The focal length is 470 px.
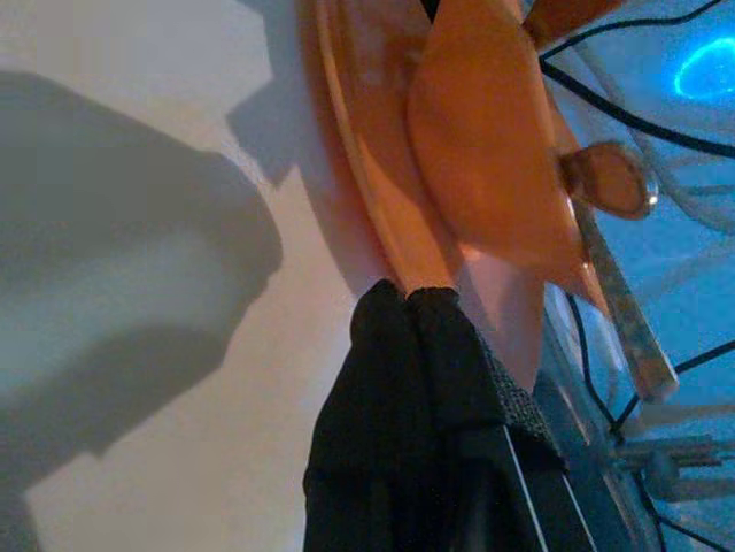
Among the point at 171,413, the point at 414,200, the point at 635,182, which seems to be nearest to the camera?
the point at 171,413

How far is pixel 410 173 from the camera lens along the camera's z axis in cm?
16.8

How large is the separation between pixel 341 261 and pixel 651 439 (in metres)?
0.46

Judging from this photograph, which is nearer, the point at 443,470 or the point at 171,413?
the point at 443,470

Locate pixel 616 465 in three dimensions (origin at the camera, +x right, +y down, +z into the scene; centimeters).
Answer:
(22.6, 17.9, 42.8)

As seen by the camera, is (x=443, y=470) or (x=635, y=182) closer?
(x=443, y=470)

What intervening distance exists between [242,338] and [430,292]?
47 millimetres

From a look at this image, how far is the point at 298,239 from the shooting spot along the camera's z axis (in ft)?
0.44

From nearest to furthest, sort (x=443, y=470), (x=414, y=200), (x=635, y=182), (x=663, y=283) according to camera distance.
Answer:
(x=443, y=470) → (x=635, y=182) → (x=414, y=200) → (x=663, y=283)

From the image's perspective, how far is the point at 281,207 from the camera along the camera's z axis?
13.2cm

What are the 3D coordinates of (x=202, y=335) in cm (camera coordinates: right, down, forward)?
(-3.8, 1.4, 10.2)

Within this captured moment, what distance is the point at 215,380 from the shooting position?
10.1cm

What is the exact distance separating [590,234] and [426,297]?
8.2 cm

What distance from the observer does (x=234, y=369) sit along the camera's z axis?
0.10m

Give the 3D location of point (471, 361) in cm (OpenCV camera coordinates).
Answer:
(1.5, 1.3, 7.0)

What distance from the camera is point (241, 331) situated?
4.33 inches

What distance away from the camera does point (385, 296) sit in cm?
9.0

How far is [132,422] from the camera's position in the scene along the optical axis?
87 mm

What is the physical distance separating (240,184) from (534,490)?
10.0 centimetres

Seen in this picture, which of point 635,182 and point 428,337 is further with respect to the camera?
point 635,182

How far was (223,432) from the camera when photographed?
0.10 m

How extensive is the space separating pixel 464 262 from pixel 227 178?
109 mm

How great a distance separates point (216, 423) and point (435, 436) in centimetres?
5.7
